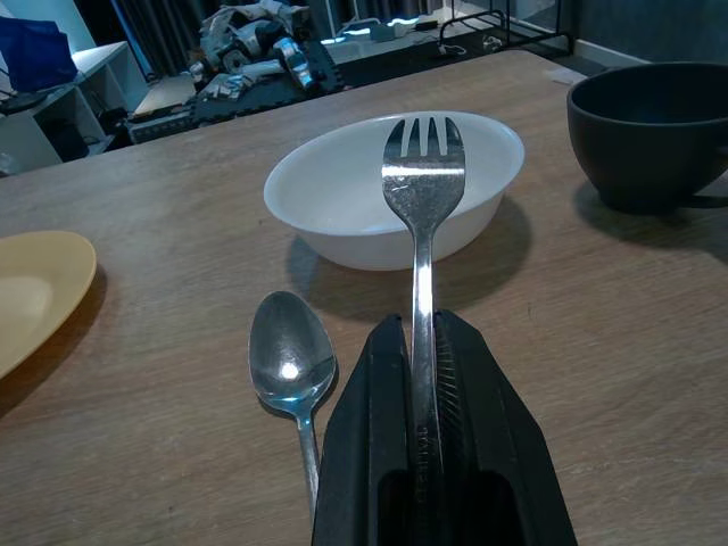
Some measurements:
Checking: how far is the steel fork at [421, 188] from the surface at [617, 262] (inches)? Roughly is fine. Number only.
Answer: 5
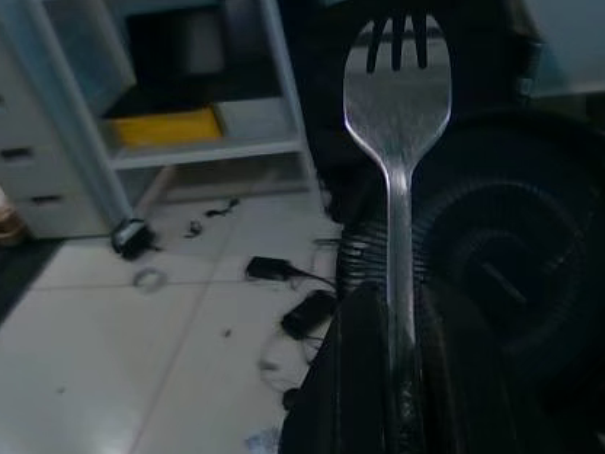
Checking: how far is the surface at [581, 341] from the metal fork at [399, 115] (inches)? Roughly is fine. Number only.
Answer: 22
